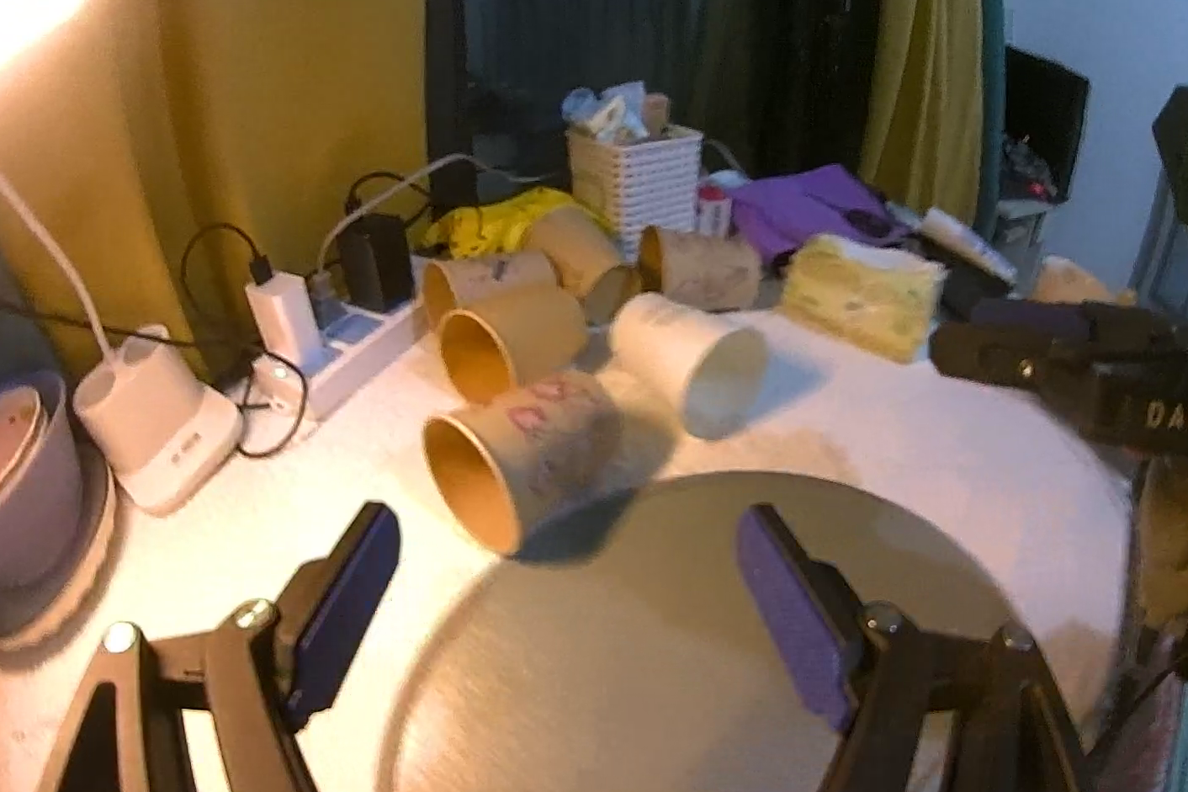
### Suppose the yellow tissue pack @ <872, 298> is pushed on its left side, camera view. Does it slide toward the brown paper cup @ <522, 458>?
no

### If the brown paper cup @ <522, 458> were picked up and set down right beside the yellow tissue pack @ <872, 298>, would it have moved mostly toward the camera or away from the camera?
away from the camera

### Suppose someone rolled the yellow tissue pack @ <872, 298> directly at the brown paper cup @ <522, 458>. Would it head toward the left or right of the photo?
left

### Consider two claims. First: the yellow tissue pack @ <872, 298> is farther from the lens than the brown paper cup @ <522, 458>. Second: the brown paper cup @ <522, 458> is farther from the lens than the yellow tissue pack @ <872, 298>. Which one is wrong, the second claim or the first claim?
the second claim

